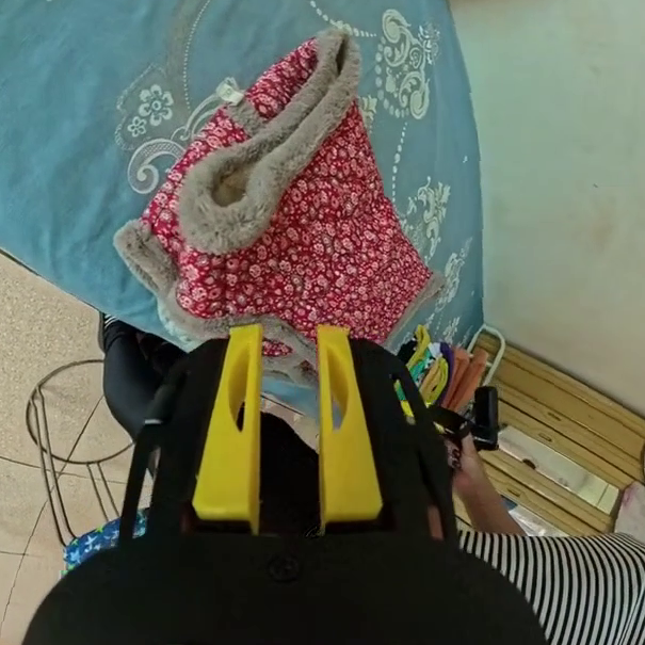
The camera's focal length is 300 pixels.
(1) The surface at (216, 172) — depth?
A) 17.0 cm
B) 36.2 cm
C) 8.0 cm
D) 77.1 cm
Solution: A
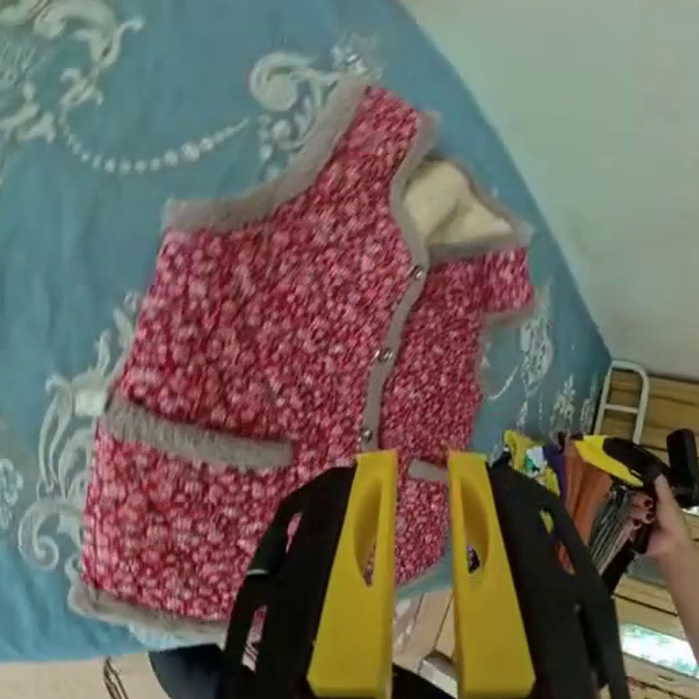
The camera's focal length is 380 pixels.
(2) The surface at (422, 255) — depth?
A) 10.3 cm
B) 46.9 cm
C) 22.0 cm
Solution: B
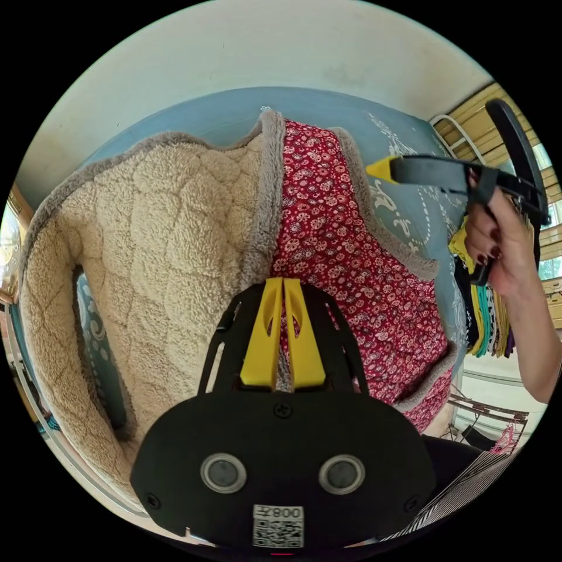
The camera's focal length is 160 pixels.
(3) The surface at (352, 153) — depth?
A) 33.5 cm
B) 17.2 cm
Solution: B
